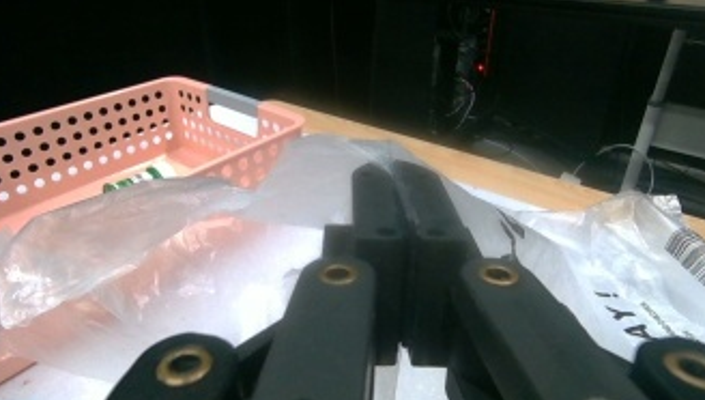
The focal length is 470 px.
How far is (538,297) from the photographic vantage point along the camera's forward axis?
0.065 metres

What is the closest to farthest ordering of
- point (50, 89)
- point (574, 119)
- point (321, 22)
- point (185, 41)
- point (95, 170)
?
point (95, 170) → point (50, 89) → point (185, 41) → point (321, 22) → point (574, 119)

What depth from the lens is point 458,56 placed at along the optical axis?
1838 mm

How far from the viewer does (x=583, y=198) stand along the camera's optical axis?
1.453 ft

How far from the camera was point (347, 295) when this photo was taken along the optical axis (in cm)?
6.6

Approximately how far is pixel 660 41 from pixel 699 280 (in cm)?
137.9

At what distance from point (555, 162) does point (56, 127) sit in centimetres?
170.6

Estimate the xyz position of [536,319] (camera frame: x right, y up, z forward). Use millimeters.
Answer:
(24, -15, 60)

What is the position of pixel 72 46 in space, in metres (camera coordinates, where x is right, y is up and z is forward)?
(-0.614, 0.337, 1.009)

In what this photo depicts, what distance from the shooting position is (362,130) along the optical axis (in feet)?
1.978

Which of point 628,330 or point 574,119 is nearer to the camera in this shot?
point 628,330

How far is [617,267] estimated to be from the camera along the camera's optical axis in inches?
13.20

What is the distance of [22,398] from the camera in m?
0.265

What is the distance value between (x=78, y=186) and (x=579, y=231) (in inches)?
18.09

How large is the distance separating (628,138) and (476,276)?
173.7cm

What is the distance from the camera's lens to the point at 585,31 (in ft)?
5.171

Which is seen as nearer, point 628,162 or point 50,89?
point 50,89

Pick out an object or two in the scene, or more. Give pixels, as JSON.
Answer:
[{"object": "clear plastic bag", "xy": [151, 246]}]
